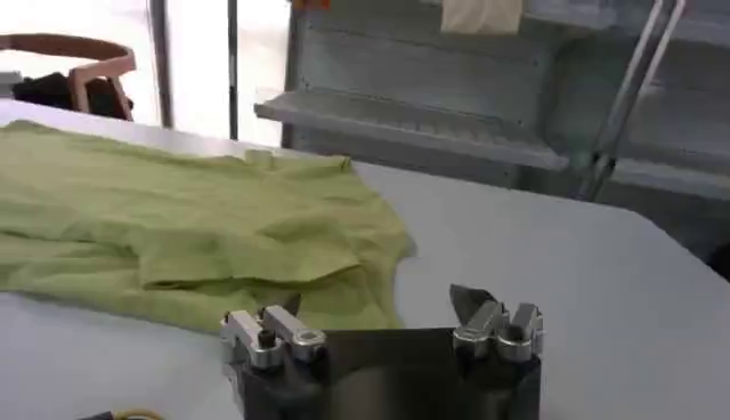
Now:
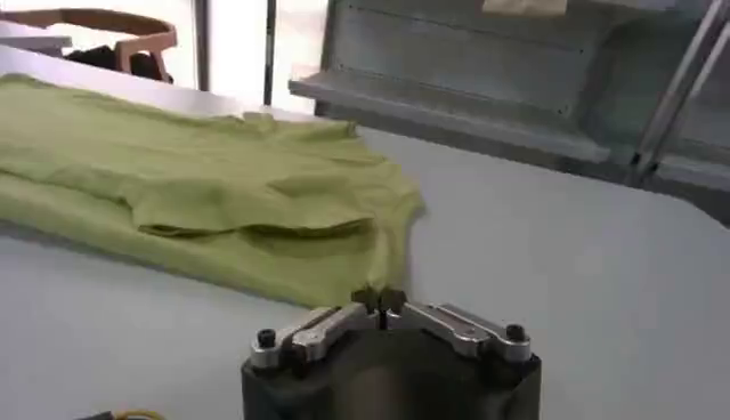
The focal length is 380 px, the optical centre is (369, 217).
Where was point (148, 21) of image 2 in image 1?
[103, 44]
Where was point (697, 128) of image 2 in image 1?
[645, 131]
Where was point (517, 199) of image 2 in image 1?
[484, 225]
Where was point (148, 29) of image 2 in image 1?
[103, 53]
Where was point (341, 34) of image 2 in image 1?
[304, 54]
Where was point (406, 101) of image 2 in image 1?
[373, 119]
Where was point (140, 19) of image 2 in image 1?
[94, 43]
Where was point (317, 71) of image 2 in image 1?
[282, 92]
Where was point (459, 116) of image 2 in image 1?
[425, 133]
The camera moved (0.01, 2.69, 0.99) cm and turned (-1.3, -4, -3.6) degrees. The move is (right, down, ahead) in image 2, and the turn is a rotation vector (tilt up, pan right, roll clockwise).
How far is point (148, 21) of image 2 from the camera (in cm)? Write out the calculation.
Match in image 1: (103, 44)
Lens distortion: small
Corrected for the turn = (103, 44) rotated by (1.3, 4, 3.6) degrees = (149, 26)
Shift in y = 26 - 21 = 5 px, too small to triangulate
Depth by eye ~ 165.4 cm
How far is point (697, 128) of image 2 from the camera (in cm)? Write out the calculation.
Match in image 1: (645, 131)
Lens distortion: small
Corrected for the turn = (645, 131) rotated by (1.3, 4, 3.6) degrees = (695, 136)
Shift in y = 136 - 128 = 8 px, too small to triangulate
Depth by eye ~ 121.1 cm
